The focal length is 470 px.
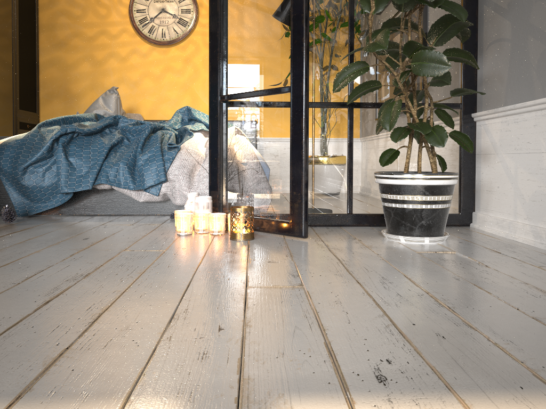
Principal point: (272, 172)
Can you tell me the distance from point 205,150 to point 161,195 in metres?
0.40

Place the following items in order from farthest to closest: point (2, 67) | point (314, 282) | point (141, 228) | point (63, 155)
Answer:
point (2, 67) > point (63, 155) > point (141, 228) > point (314, 282)

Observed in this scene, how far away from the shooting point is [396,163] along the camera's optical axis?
2.48m

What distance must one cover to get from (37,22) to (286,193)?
4.13m

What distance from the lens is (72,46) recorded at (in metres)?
5.00

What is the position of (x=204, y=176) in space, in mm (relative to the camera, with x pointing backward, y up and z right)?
(-2785, -22, -404)

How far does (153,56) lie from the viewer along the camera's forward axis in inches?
198

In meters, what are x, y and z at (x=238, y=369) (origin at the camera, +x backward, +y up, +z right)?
(-0.77, -0.32, -0.06)

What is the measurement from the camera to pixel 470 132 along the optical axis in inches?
97.7

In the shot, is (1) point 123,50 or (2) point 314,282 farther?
(1) point 123,50

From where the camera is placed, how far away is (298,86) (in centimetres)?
203

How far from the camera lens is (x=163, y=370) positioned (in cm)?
77

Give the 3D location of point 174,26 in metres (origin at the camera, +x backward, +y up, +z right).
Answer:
(-4.99, 1.54, -1.05)

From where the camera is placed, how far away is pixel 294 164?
205cm

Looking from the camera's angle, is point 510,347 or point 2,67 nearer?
point 510,347

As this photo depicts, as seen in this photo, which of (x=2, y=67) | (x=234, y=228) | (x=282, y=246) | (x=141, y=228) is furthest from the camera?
(x=2, y=67)

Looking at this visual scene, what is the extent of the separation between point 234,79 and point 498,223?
1.44m

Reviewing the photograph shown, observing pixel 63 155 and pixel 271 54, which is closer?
pixel 271 54

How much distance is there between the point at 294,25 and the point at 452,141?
1080mm

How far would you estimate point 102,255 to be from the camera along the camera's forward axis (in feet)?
5.53

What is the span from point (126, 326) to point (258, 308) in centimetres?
30

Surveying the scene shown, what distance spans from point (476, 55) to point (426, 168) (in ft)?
2.13

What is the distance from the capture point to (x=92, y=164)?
2809mm
